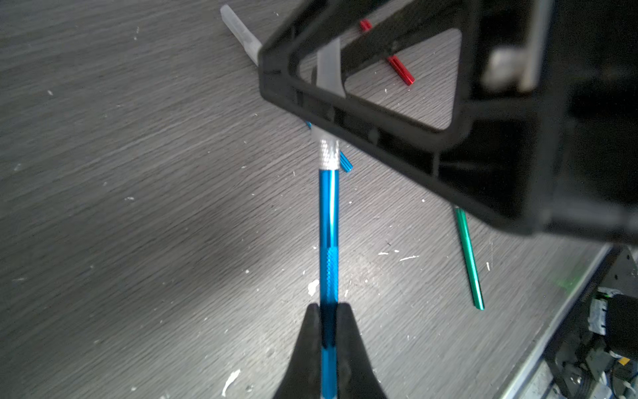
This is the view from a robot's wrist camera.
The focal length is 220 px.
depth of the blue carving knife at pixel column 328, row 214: 75 millimetres.
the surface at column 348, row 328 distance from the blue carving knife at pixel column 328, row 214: 38 millimetres.
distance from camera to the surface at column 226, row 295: 147 millimetres.
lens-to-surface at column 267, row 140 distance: 165 millimetres.
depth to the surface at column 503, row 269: 235 millimetres.
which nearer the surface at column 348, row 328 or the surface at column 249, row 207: The surface at column 348, row 328.
